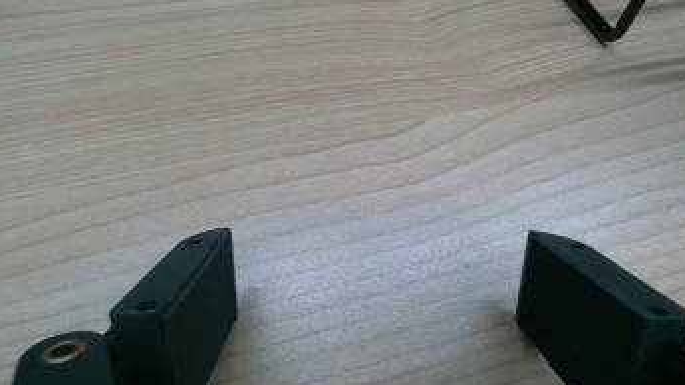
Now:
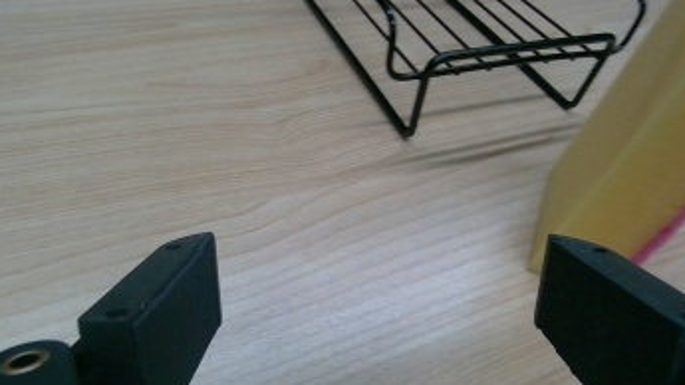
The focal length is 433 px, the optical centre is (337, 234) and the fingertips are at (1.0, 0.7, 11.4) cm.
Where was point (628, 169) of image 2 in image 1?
out of view
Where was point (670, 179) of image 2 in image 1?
out of view
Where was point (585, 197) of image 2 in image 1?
out of view
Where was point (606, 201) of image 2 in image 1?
out of view
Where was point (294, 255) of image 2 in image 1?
[466, 192]
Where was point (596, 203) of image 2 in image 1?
out of view
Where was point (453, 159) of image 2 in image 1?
[677, 73]
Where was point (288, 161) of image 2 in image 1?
[448, 70]
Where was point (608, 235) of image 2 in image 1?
out of view
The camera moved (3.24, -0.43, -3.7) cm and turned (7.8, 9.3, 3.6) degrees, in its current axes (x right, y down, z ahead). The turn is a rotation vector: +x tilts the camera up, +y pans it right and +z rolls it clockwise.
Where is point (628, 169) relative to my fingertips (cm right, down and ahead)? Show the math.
In image 1: out of view, so can't triangulate
Depth by eye ≈ 12.7 cm
Right of the camera = (x - centre x) · depth / focal length = (628 - 337) · 12.7 / 433 = 8.5 cm
Down from the camera = (y - centre y) · depth / focal length = (169 - 234) · 12.7 / 433 = -1.9 cm
From the fingertips = (right, down, depth) - fingertips = (8.5, -1.9, 12.7) - (1.0, 0.7, 11.4) = (7.5, -2.6, 1.3) cm
Between the fingers? no
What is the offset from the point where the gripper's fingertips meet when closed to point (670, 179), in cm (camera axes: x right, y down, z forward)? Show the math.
In image 1: out of view, so can't triangulate
Depth by eye ≈ 12.4 cm
Right of the camera = (x - centre x) · depth / focal length = (670 - 337) · 12.4 / 433 = 9.5 cm
Down from the camera = (y - centre y) · depth / focal length = (179 - 234) · 12.4 / 433 = -1.6 cm
From the fingertips = (right, down, depth) - fingertips = (9.5, -1.6, 12.4) - (1.0, 0.7, 11.4) = (8.5, -2.3, 1.0) cm
Between the fingers? no
